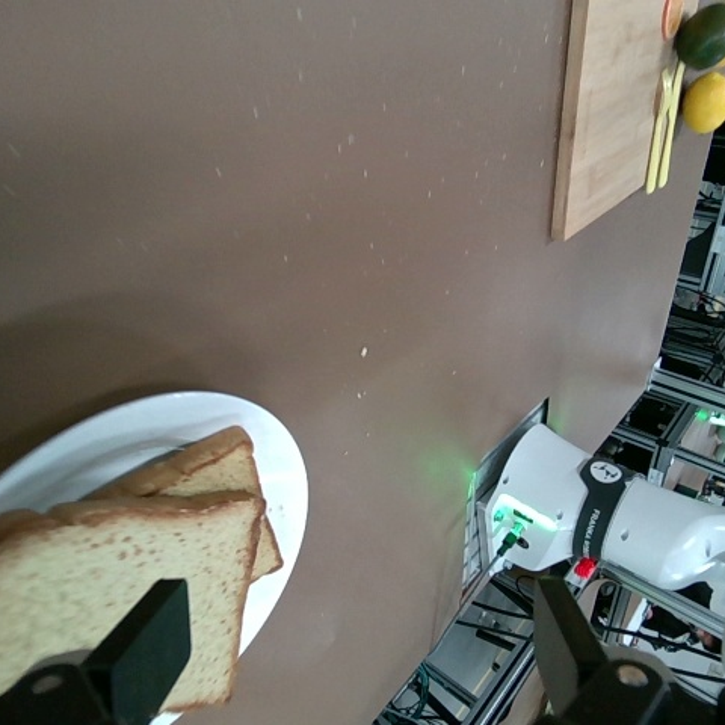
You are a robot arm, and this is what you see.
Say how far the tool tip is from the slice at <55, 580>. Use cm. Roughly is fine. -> ~16 cm.
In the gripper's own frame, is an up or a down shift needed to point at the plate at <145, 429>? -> Up.
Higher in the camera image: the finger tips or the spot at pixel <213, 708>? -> The finger tips.
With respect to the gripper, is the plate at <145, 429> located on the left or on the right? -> Left.
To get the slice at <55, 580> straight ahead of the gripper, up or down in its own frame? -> Down.
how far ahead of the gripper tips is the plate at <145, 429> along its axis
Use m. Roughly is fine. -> ~0.13 m.
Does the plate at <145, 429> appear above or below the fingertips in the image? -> Above.
